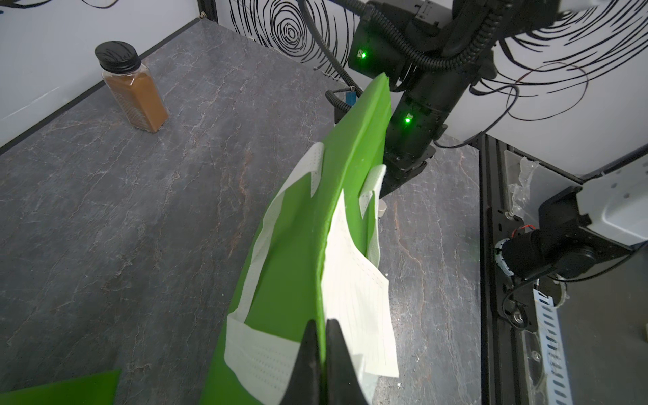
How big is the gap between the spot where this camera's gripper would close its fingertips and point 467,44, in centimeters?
22.6

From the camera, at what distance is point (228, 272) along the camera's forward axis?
0.973 feet

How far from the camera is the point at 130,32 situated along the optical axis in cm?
42.3

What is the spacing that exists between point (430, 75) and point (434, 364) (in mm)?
331

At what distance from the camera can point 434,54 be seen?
0.21 metres

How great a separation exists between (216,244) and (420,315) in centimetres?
30.2

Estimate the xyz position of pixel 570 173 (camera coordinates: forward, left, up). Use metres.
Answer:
(0.555, -0.613, 0.071)

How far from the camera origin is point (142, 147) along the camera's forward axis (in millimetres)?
348

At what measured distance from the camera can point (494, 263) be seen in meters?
0.38

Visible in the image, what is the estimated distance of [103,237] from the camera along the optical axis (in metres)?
0.28

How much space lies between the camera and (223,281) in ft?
0.95

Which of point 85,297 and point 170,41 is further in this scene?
point 170,41

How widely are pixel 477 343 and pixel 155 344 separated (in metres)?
0.42

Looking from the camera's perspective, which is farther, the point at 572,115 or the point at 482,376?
the point at 572,115

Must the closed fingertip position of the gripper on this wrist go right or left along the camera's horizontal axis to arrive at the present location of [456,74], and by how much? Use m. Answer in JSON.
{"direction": "right", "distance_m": 0.127}

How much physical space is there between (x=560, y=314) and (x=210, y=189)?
597 mm

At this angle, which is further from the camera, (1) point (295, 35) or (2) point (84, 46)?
(1) point (295, 35)

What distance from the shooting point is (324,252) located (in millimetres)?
93

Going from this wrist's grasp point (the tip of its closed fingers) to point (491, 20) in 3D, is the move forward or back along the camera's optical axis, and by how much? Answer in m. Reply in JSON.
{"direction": "forward", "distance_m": 0.071}

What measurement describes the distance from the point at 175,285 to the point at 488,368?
42.9 centimetres

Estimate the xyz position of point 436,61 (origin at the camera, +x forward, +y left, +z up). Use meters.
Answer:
(0.206, -0.105, 0.122)

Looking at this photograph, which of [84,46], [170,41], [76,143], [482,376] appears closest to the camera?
[482,376]

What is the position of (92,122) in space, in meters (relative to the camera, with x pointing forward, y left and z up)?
(0.348, 0.353, 0.119)

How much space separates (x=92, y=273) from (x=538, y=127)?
828 millimetres

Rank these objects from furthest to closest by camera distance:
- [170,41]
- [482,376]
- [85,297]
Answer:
[170,41] > [482,376] > [85,297]

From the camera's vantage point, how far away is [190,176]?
34.4 cm

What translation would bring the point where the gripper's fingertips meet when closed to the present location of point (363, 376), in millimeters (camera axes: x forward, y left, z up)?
(15, -20, -28)
